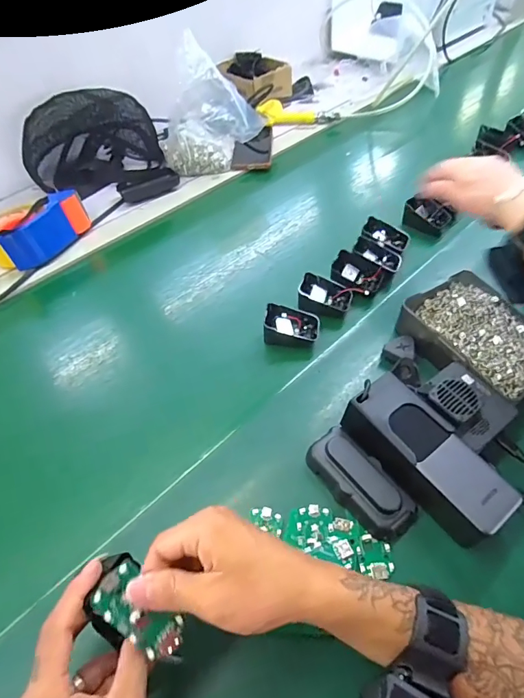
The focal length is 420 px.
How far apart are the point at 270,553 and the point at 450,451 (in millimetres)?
198

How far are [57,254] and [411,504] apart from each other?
620 mm

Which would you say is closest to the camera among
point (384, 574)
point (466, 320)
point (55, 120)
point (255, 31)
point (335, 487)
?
point (384, 574)

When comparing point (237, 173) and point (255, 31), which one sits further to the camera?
point (255, 31)

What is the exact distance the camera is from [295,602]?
0.263 metres

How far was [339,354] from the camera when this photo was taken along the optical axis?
0.514 metres

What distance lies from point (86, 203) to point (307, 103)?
0.618 metres

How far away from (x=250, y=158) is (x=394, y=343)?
2.046 feet

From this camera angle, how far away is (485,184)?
1.459 ft

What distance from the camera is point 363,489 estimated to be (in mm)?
377

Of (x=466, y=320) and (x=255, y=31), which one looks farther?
(x=255, y=31)

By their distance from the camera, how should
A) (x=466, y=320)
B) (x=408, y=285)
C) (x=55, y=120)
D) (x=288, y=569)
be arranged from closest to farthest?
(x=288, y=569), (x=466, y=320), (x=408, y=285), (x=55, y=120)

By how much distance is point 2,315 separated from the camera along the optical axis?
583 millimetres

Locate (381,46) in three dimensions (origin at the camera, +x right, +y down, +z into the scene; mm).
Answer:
(332, -838, 1169)

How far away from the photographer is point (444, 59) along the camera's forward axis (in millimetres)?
1133

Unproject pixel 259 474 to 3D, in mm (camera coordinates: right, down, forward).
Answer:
(-2, 126, 424)

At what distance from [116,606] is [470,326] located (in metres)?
0.449

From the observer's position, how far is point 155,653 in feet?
0.894

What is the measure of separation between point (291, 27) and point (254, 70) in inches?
12.41

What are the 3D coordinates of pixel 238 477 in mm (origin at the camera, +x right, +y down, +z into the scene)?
(-24, 128, 421)

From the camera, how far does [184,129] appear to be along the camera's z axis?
0.778 meters

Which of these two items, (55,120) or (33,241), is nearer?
(33,241)

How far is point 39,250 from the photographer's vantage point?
652 millimetres
